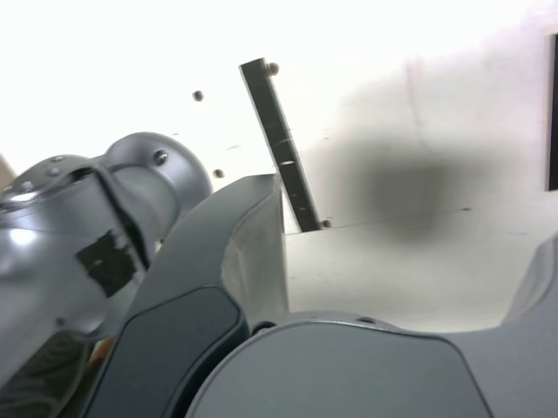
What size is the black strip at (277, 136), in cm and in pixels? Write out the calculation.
True size: about 14.7 cm
Edges: (251, 62), (311, 230)
Size in pixels = sqrt((311 - 251)^2 + (230 - 62)^2) = 178 px
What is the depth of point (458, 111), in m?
0.230
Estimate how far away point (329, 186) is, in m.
0.280
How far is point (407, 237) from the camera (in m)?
0.289
